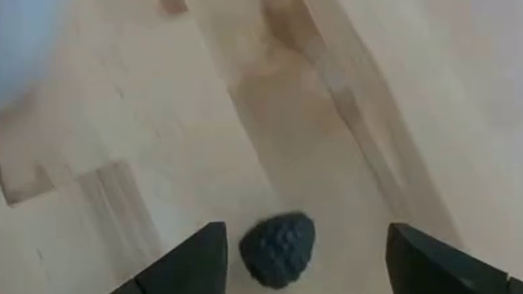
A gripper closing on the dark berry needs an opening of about 1.0 inches.
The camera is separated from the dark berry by 5.6 inches.
